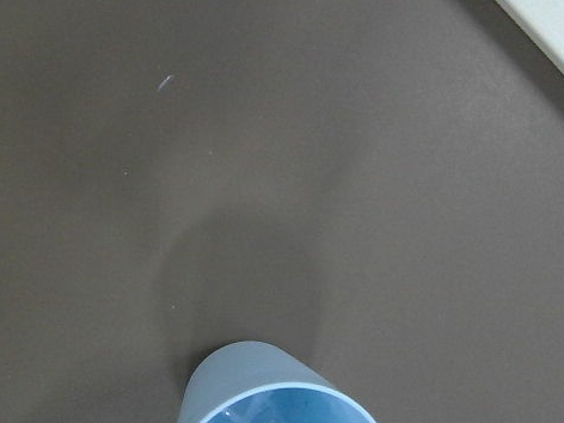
### Tell me the distance from the viewpoint to pixel x=412, y=228. Answer in centimeters. Just the number.
27.2

### Estimate how far from the lens pixel x=458, y=249 is. Answer in centimeters. Just the number.
27.7

### Tell me how far into the scene pixel x=342, y=320 sits, measured from the camera. Answer in centimeters. Just the number.
26.6

### If I'm looking through this camera, how far away is pixel x=108, y=255 (centimeters)? Just the number.
24.2

### depth from camera for pixel x=124, y=402
Answer in centimeters. Just the number.
24.7

### Estimate the distance from the camera to pixel x=454, y=30. Answer in centimeters. Just the number.
27.1

